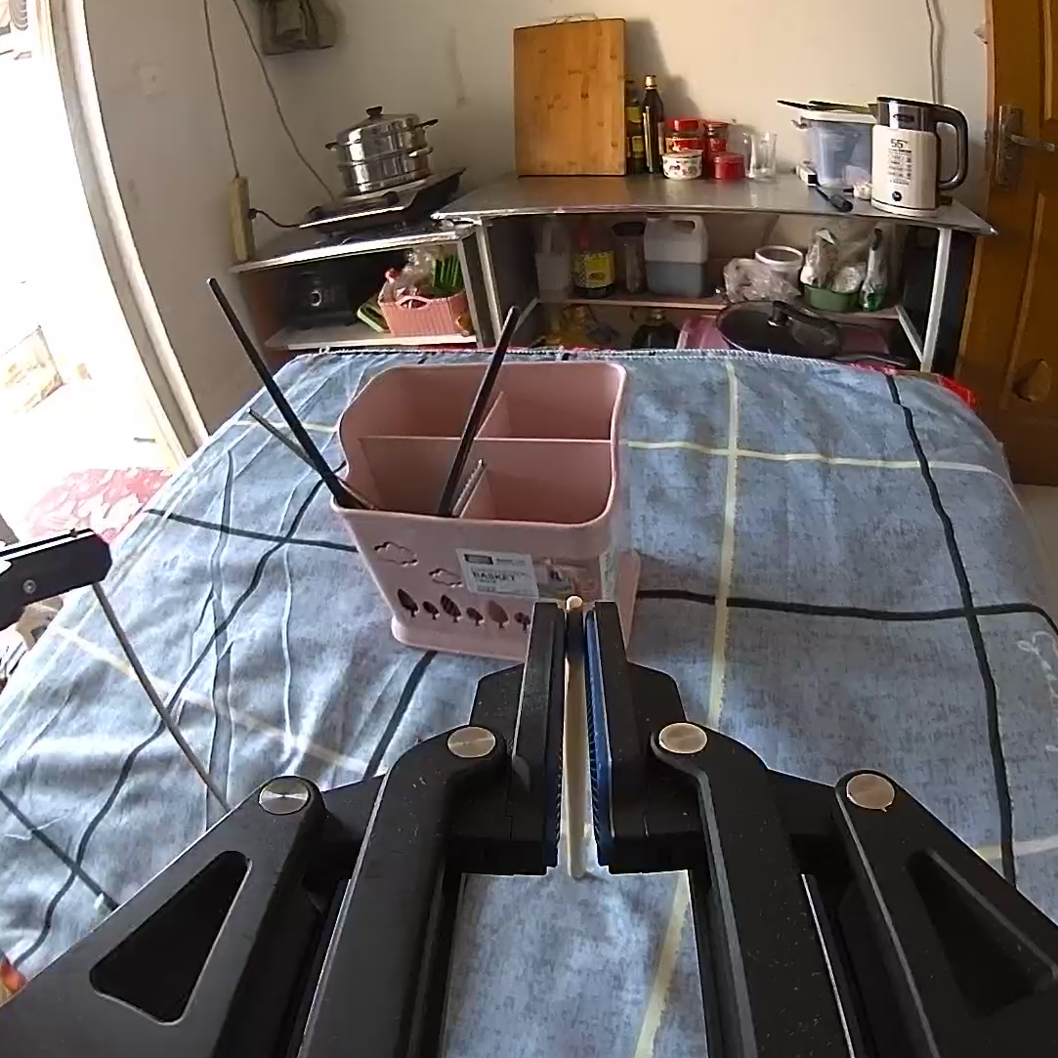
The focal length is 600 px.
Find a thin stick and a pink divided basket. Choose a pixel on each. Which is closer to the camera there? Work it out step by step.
Thin stick: at (340, 491), depth ≈ 30.0 cm
Pink divided basket: at (541, 527), depth ≈ 27.0 cm
Depths: 27.0 < 30.0
Closer: pink divided basket
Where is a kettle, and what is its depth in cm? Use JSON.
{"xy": [905, 148], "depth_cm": 90.5}
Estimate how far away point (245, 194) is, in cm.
135.5
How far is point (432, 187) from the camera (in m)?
1.375
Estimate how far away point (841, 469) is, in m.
0.436
